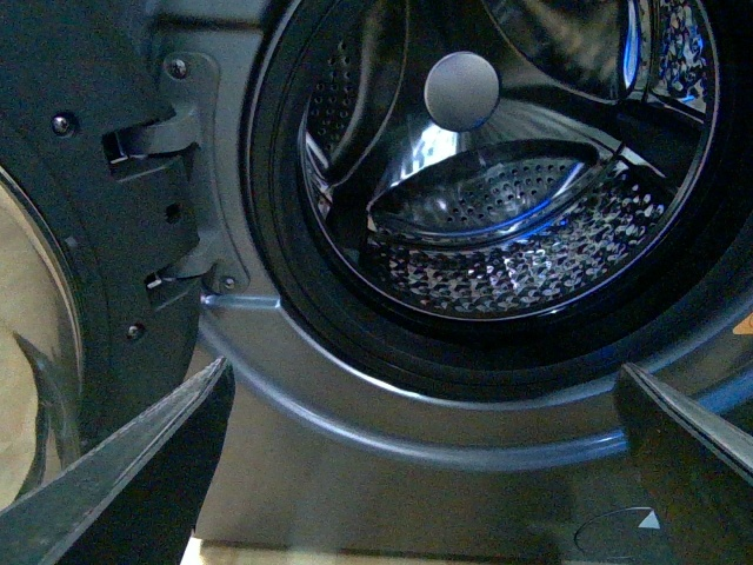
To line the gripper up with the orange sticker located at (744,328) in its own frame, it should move 10 in right and 5 in down.
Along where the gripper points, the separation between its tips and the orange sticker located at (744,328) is 8 in.
